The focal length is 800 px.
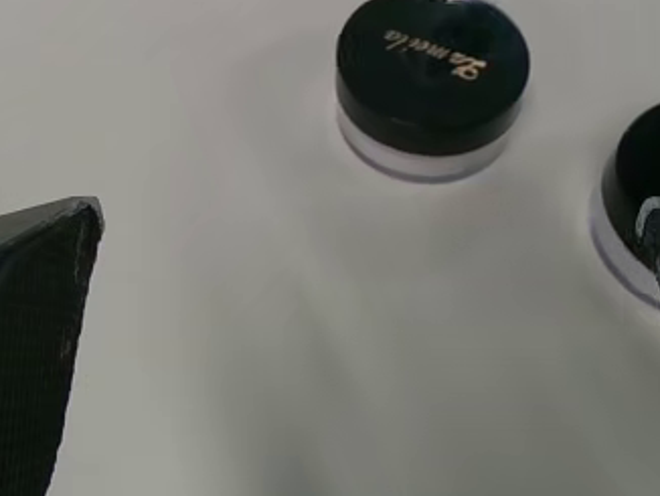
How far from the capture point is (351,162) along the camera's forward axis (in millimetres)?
229

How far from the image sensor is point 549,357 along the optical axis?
19.9cm

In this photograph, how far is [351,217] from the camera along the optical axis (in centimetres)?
22.0

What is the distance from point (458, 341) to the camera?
20.2cm

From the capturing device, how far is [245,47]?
0.824 ft

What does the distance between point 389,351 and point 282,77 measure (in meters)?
0.094

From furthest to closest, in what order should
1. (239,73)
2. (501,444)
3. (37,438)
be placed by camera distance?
(239,73) > (501,444) > (37,438)

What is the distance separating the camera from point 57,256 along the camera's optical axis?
0.282 ft

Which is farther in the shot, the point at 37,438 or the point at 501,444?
the point at 501,444

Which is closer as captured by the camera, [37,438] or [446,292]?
[37,438]

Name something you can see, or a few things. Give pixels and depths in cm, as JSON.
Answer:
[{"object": "compacts", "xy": [432, 75], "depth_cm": 21.4}]

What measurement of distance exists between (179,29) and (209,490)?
14.7 centimetres

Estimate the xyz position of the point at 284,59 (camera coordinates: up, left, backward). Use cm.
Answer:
(6.0, 1.5, -24.8)

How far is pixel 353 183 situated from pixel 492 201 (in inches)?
1.54

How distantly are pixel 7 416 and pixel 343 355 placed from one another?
132mm

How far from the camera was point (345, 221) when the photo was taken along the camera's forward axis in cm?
21.9

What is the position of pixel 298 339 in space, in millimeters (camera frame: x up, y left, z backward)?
(-22, 8, -203)

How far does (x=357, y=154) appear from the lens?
0.228m
